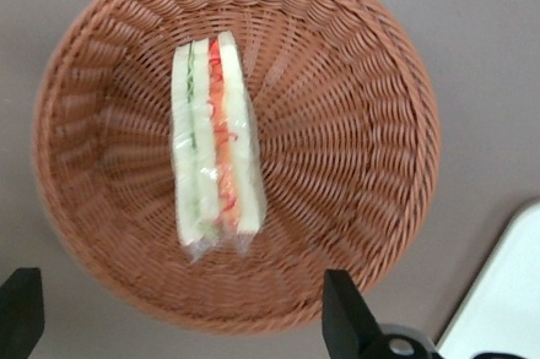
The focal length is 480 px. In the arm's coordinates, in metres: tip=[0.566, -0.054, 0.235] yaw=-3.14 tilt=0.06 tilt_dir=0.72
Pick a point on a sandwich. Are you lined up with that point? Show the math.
Sandwich: pixel (217, 143)
Spot straight below the gripper: (210, 169)
Gap right in the picture ≈ 0.004 m
Gap up in the picture ≈ 0.012 m
Picture right, in the arm's axes = (cos(yaw), sin(yaw)) = (cos(-3.14), sin(-3.14)) = (-1.000, -0.002)
Picture up, in the arm's axes = (-sin(yaw), cos(yaw)) = (0.002, -1.000)
Move = gap right × picture right + gap up × picture up = 0.004 × (-1.000, -0.002) + 0.012 × (0.002, -1.000) = (-0.004, -0.012) m
Goal = tip + move = (0.566, -0.054) + (-0.004, -0.012) = (0.562, -0.066) m
Length of the move = √((-0.004)² + (-0.012)²) = 0.013 m
Lined up (within 0.02 m)? 0.013 < 0.02, so yes
